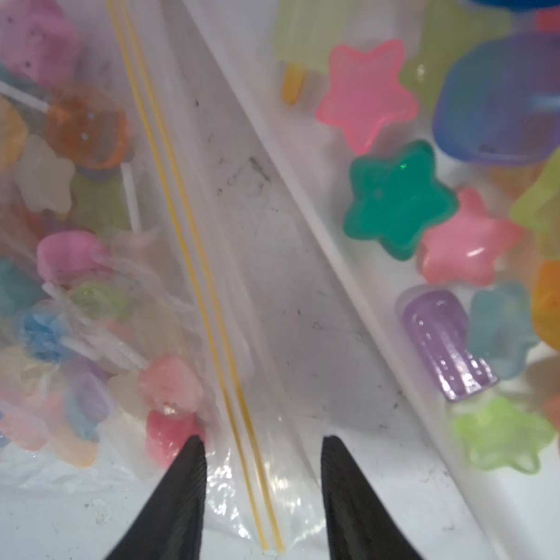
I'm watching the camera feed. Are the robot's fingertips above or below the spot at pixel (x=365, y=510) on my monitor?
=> above
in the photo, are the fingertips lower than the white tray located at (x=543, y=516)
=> no
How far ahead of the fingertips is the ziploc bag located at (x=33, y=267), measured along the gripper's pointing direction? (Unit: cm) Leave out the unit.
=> 3.2
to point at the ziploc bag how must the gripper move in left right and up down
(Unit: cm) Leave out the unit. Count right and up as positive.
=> [-7.8, 4.3]
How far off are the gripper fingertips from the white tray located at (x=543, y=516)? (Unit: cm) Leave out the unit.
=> 8.0
